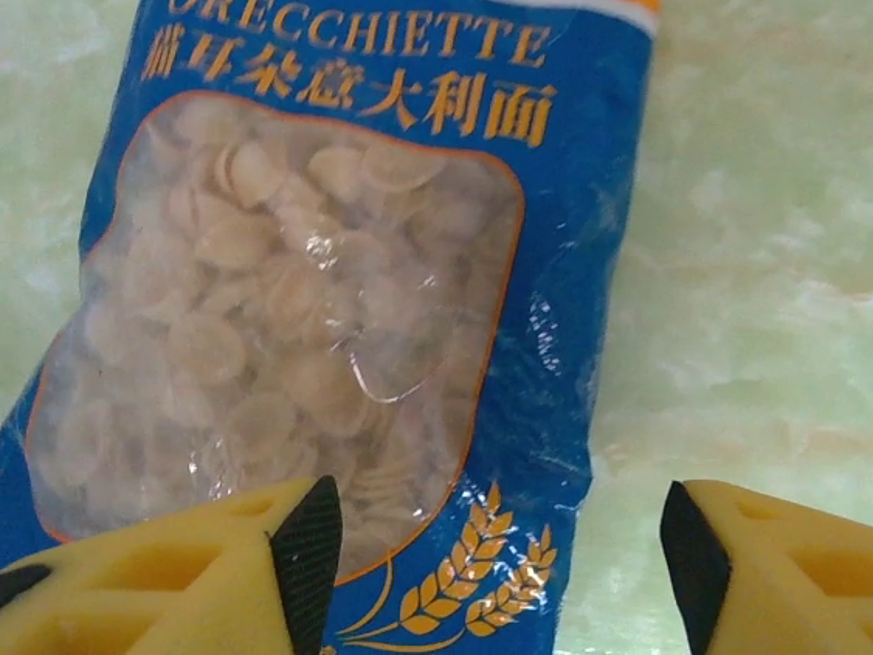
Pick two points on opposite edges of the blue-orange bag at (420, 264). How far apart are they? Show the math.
Physical span ~ 15.5 cm
Edge pixels: (86, 204), (607, 298)
Span in the image = sqrt((607 - 86)**2 + (298 - 204)**2) = 529 px
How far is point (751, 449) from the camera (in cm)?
18.1
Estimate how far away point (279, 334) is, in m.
0.16
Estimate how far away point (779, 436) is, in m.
0.18
